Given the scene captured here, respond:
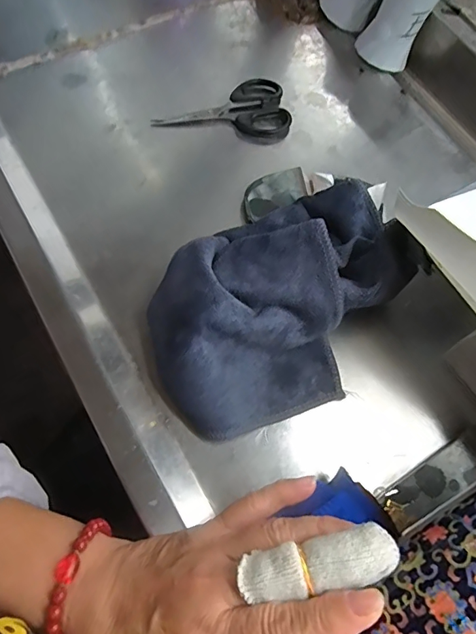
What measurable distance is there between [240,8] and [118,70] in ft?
0.522

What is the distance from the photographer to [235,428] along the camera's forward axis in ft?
1.031

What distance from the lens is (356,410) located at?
0.337m

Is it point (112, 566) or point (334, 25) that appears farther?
point (334, 25)

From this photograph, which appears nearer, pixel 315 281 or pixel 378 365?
pixel 315 281

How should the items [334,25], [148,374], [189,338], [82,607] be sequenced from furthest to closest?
[334,25] → [148,374] → [189,338] → [82,607]

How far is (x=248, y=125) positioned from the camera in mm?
445

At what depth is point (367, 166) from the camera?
439mm

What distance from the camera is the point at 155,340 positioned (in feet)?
1.085

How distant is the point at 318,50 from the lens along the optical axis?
0.498 m

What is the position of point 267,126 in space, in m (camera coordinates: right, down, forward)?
(0.029, -0.189, 0.448)

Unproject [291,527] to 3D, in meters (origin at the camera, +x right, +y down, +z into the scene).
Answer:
(0.028, 0.108, 0.232)

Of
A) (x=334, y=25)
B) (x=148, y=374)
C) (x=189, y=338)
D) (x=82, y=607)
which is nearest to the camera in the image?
(x=82, y=607)

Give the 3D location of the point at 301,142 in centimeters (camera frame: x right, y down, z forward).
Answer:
(6.2, -17.2, 44.6)

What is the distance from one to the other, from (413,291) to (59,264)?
31.0cm

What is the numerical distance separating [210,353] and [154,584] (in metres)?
0.142

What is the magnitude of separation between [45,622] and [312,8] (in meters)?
0.606

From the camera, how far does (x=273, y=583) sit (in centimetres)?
20.5

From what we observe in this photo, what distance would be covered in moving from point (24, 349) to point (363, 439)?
2.655 ft

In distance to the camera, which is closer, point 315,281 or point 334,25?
point 315,281

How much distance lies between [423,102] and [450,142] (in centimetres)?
5.7

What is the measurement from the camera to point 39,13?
0.814 m

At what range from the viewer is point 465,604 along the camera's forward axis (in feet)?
0.600
